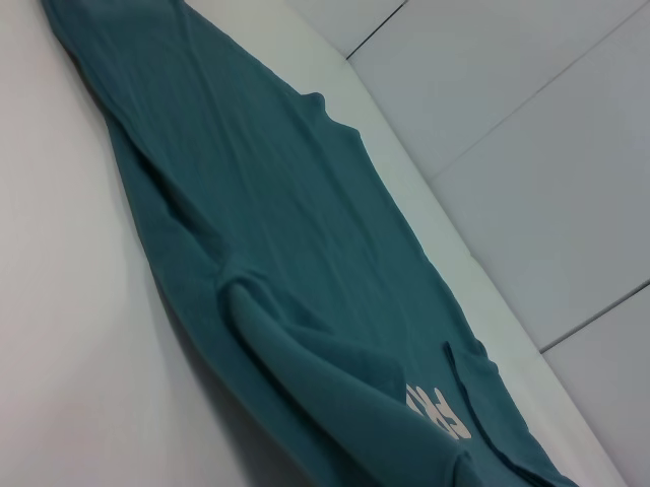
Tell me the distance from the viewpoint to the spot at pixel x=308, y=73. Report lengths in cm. It's 95.0 cm away.
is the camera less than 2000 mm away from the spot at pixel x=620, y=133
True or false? True.
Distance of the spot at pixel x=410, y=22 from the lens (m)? About 1.294 m from the camera.
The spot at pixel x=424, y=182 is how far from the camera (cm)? Close to 114.1 cm.
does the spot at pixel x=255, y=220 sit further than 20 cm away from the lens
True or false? True.
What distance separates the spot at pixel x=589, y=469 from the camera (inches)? Maybe 29.0 in.
